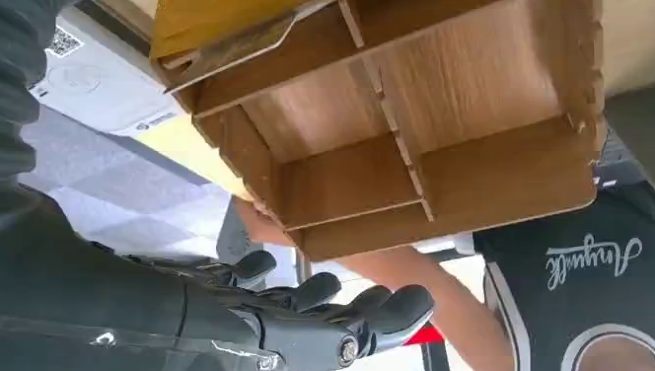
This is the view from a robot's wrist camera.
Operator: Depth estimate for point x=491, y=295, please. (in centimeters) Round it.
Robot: 84 cm.
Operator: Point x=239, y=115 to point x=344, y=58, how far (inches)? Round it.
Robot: 4 in.
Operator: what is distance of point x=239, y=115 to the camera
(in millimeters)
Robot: 273 mm.
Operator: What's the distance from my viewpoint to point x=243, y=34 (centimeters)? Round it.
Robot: 19 cm.
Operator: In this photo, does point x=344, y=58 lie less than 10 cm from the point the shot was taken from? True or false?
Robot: False.
